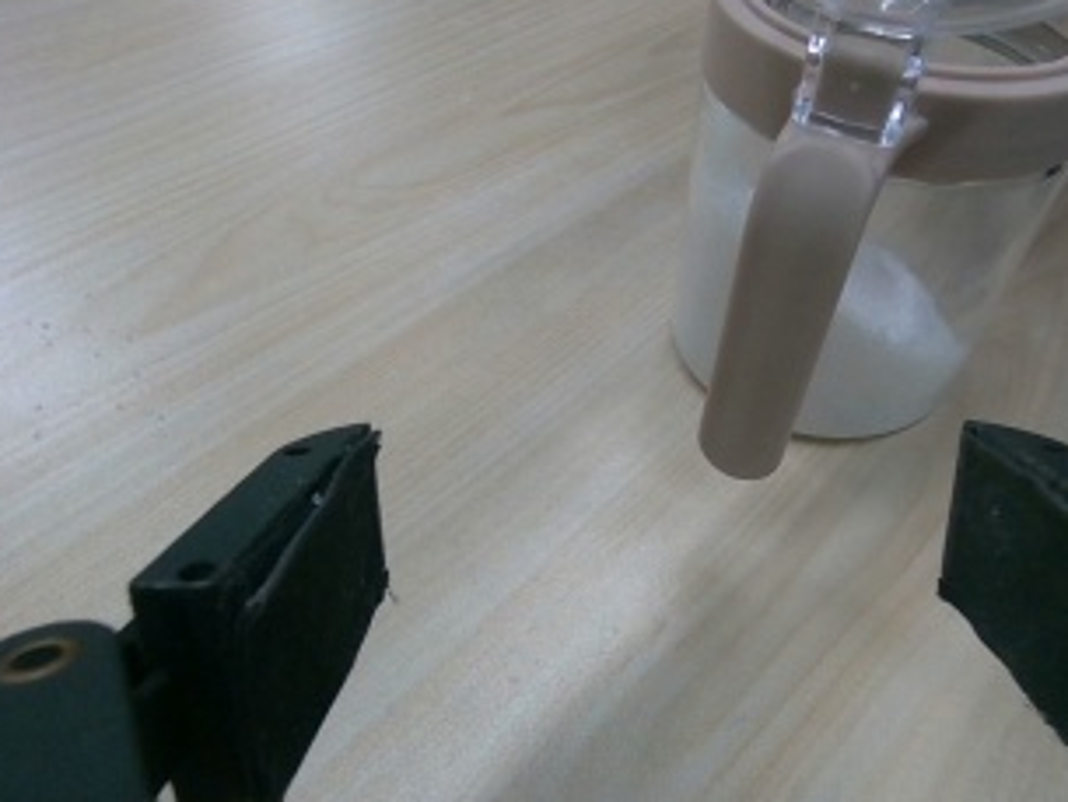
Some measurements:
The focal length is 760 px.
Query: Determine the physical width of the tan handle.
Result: about 1.7 centimeters
